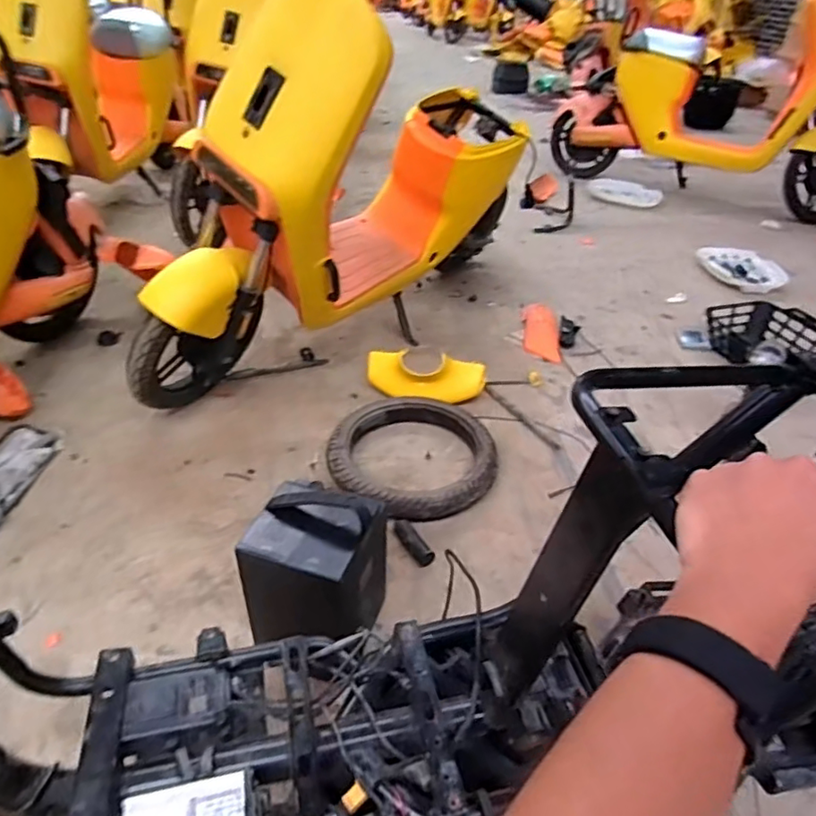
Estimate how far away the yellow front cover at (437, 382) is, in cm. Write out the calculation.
Endpoints: (366, 369), (486, 383)
Physical size ≈ 29.7 cm
Apparent size = √((486 − 366)² + (383 − 369)²) = 121 px
Focal length ≈ 590 px
Distance = focal length × physical size / apparent size = 590 × 29.7 / 121 = 144.8 cm
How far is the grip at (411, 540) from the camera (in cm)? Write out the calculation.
Endpoints: (395, 520), (430, 564)
Physical size ≈ 10.6 cm
Apparent size = √((430 − 395)² + (564 − 520)²) = 56 px
Distance = focal length × physical size / apparent size = 590 × 10.6 / 56 = 111.7 cm
